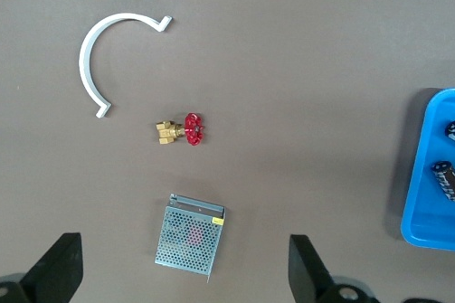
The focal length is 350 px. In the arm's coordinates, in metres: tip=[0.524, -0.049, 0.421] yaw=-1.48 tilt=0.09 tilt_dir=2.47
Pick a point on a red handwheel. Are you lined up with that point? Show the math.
Red handwheel: at (193, 122)
Spot straight below the gripper: (216, 120)
Offset right in the image: about -0.035 m
Offset up in the image: about 0.002 m
Image right, in the arm's axes = (cos(yaw), sin(yaw)) = (cos(-1.48), sin(-1.48)) = (0.091, -0.996)
Image up, in the arm's axes = (-sin(yaw), cos(yaw)) = (0.996, 0.091)
Move = offset right * image right + offset up * image up = -0.035 * (0.091, -0.996) + 0.002 * (0.996, 0.091) = (-0.001, 0.035) m
Target = tip + move = (0.524, -0.049) + (-0.001, 0.035) = (0.523, -0.014) m
Length of the move = sqrt((-0.001)^2 + 0.035^2) = 0.035 m
Lined up (within 0.02 m)? 0.035 >= 0.02, so no
